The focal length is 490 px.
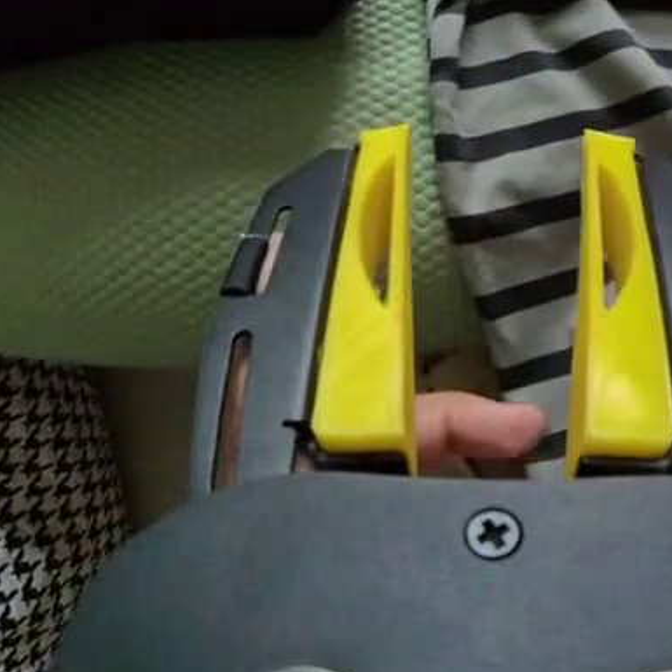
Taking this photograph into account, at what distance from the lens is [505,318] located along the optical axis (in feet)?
0.750

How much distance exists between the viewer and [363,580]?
0.057 metres

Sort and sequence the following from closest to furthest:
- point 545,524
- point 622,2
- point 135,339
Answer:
point 545,524 → point 622,2 → point 135,339

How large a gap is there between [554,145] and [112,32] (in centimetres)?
24.7

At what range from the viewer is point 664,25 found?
18.7 centimetres

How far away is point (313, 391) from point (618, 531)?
4.8 centimetres

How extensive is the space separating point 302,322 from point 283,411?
1.6cm

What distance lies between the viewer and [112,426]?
760 millimetres

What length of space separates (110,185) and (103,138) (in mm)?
26

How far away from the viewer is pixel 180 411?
0.754 m

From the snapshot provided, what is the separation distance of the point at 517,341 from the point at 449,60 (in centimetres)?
14.4

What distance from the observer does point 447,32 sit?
206 mm

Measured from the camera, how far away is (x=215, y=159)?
235 millimetres

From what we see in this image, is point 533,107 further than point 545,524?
Yes

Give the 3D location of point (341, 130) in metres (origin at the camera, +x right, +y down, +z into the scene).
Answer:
(-0.001, -0.098, 0.227)

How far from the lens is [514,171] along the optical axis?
21.6cm

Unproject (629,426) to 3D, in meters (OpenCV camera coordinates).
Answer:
(0.040, 0.016, 0.064)

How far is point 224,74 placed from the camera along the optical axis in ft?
0.769

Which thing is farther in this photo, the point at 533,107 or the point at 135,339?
the point at 135,339

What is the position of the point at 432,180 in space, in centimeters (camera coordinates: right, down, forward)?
(4.4, -7.3, 22.3)

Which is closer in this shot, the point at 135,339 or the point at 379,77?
the point at 379,77

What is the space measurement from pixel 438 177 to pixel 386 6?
0.105 metres

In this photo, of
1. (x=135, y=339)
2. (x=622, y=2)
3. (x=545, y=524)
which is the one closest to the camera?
(x=545, y=524)
